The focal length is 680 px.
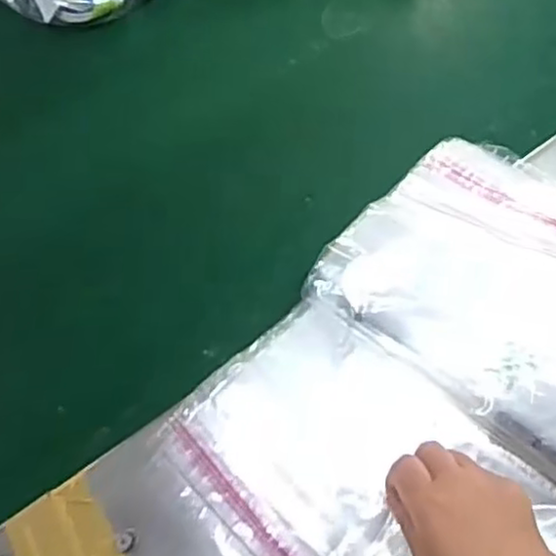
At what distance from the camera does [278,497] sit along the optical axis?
50.4cm

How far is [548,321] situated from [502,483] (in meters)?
0.11

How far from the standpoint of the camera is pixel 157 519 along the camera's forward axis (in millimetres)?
519

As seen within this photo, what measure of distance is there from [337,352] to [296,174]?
20.8 centimetres

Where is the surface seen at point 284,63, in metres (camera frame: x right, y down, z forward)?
(0.008, -0.239, 0.747)

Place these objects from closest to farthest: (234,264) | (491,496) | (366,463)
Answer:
(491,496) < (366,463) < (234,264)

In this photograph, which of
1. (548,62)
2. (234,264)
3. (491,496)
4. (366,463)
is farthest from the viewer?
(548,62)

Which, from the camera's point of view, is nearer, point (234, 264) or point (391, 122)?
point (234, 264)

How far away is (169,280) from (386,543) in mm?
295

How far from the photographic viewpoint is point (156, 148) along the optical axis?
2.335 feet

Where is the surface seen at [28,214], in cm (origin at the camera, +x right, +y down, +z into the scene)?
(-23.4, -6.5, 70.0)

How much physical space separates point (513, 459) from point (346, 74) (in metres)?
0.45

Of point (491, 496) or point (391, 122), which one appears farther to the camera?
point (391, 122)

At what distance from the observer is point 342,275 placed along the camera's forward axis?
1.763 feet

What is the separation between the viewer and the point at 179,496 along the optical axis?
1.706ft

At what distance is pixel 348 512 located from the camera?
0.49 meters

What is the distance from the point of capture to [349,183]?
657mm

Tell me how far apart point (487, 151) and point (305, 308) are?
0.22 metres

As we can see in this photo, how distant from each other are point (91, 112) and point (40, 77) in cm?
9.3

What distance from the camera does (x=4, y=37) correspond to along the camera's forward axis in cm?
84.2

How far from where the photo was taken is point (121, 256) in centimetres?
66.6

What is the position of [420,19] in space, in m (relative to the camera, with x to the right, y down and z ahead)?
(0.169, -0.308, 0.767)

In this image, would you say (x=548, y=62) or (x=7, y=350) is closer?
(x=7, y=350)
